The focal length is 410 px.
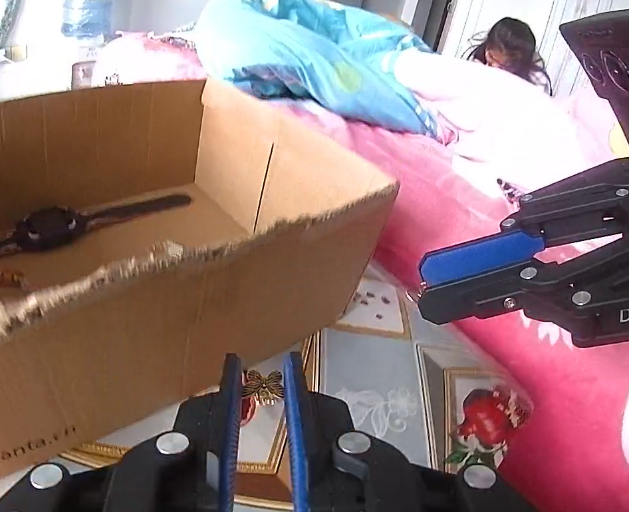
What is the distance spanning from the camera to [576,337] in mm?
119

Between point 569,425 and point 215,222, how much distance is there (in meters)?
0.367

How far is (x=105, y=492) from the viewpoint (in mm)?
62

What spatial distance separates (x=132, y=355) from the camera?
156 mm

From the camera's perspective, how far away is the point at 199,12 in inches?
79.06

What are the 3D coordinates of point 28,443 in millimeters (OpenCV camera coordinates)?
(-128, 86, 138)

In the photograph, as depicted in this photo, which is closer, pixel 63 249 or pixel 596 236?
pixel 596 236

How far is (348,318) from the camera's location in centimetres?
30.6

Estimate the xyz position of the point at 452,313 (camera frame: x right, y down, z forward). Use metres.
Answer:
(0.058, 0.023, 0.163)

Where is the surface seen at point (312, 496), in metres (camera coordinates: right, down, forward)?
(0.001, 0.046, 0.069)

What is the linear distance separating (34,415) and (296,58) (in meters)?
0.518

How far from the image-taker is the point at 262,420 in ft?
0.714

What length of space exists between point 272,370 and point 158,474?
7.32 inches

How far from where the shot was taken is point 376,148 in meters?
0.525

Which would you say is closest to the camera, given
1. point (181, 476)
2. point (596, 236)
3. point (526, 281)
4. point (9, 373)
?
point (181, 476)

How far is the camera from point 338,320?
0.301 meters

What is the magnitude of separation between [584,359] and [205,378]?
1.071 ft

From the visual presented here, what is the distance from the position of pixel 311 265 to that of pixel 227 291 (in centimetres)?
5.6

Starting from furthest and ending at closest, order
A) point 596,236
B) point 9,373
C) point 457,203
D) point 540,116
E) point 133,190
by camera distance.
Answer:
1. point 540,116
2. point 457,203
3. point 133,190
4. point 596,236
5. point 9,373

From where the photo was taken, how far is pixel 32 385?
123mm

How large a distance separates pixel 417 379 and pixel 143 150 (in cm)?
29.9

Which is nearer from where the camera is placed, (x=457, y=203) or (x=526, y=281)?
(x=526, y=281)

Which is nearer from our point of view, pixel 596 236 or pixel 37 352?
pixel 37 352
